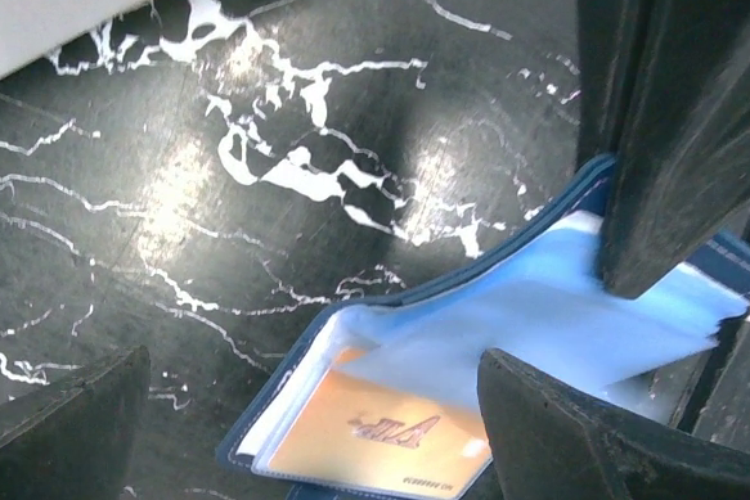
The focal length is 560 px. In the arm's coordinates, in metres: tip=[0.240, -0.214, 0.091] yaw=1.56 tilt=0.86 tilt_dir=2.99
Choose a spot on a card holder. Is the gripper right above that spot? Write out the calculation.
Card holder: pixel (384, 327)
Where the gripper would land: (300, 351)
Offset right in the image ≈ 0.018 m
Offset up in the image ≈ 0.010 m
Image right, in the arm's axes = (cos(yaw), sin(yaw)) = (cos(1.56), sin(1.56)) = (0.011, 1.000)
Image up, in the arm's axes = (-sin(yaw), cos(yaw)) = (-1.000, 0.011)
Move = offset right · image right + offset up · image up = 0.018 · (0.011, 1.000) + 0.010 · (-1.000, 0.011) = (-0.010, 0.018) m
Goal = tip + move = (0.240, -0.214) + (-0.010, 0.018) = (0.230, -0.196) m
Length of the move = √((-0.010)² + 0.018²) = 0.021 m
Lined up (within 0.02 m)? 0.021 ≥ 0.02, so no
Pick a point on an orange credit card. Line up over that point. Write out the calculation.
Orange credit card: pixel (376, 440)
Where the gripper would land: (300, 351)
Offset right in the image ≈ 0.027 m
Offset up in the image ≈ -0.032 m
Image right, in the arm's axes = (cos(yaw), sin(yaw)) = (cos(1.56), sin(1.56)) = (0.011, 1.000)
Image up, in the arm's axes = (-sin(yaw), cos(yaw)) = (-1.000, 0.011)
Move = offset right · image right + offset up · image up = 0.027 · (0.011, 1.000) + (-0.032) · (-1.000, 0.011) = (0.032, 0.027) m
Goal = tip + move = (0.240, -0.214) + (0.032, 0.027) = (0.272, -0.187) m
Length of the move = √(0.032² + 0.027²) = 0.042 m
Lined up before moving (within 0.02 m)? 0.042 ≥ 0.02, so no
